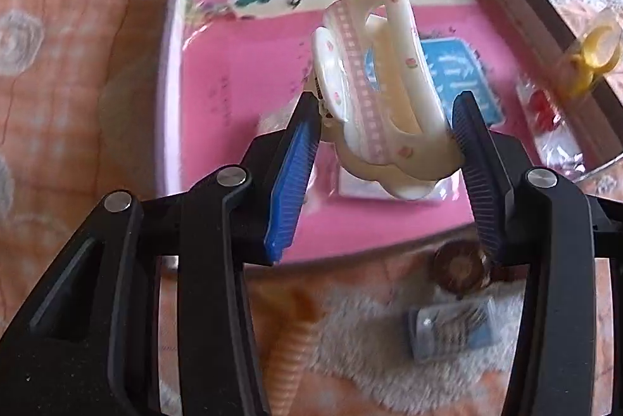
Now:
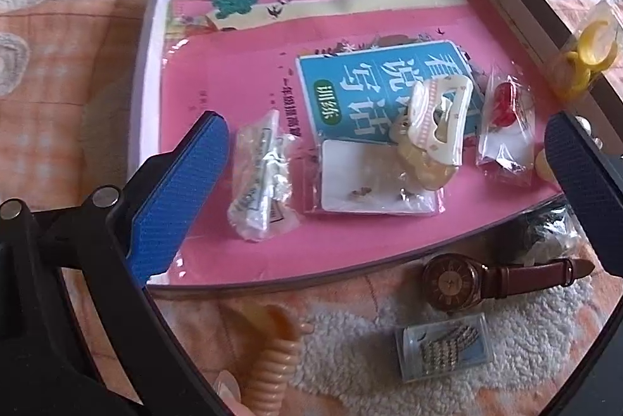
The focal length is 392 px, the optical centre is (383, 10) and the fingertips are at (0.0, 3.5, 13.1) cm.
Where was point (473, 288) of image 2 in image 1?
[483, 273]
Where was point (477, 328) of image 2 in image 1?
[485, 310]
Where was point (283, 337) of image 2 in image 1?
[303, 319]
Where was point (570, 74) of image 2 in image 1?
[573, 75]
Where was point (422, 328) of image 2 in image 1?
[434, 310]
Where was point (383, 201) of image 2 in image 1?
[399, 188]
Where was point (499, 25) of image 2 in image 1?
[506, 26]
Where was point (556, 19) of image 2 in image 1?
[562, 23]
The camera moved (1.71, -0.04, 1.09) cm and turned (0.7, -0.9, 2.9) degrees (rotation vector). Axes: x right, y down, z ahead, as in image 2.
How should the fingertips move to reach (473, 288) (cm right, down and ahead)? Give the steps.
Match in image 1: (483, 273)
Lens distortion: too large to triangulate
Depth ~ 14.9 cm
Right of the camera ~ 4.3 cm
Down from the camera ~ 13.4 cm
Offset = (right, down, depth) - fingertips = (4.3, 13.4, 14.9) - (0.0, 3.5, 13.1) = (4.3, 9.9, 1.8) cm
Between the fingers? no
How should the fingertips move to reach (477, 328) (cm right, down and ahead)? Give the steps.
Match in image 1: (485, 310)
Lens distortion: too large to triangulate
Depth ~ 13.8 cm
Right of the camera ~ 4.5 cm
Down from the camera ~ 15.3 cm
Offset = (right, down, depth) - fingertips = (4.5, 15.3, 13.8) - (0.0, 3.5, 13.1) = (4.5, 11.8, 0.7) cm
Between the fingers? no
